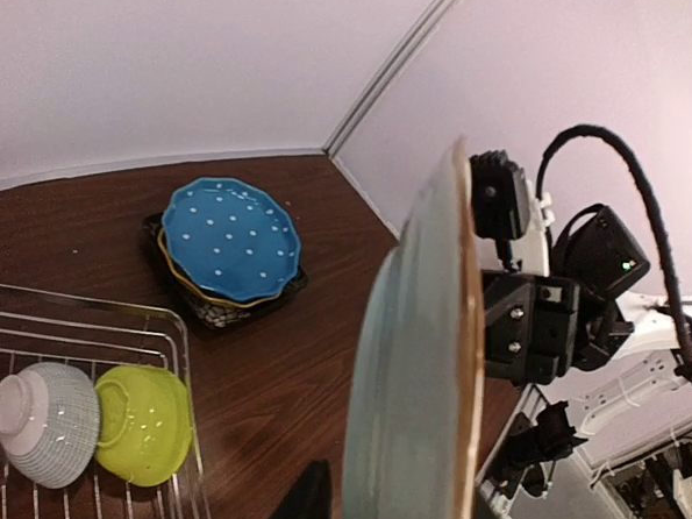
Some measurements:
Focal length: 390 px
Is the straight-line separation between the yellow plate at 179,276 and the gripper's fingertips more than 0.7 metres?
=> No
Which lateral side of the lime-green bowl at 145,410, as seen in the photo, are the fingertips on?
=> right
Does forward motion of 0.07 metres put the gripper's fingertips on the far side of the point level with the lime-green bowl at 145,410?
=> No
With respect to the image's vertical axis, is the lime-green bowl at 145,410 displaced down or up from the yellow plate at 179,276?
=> down
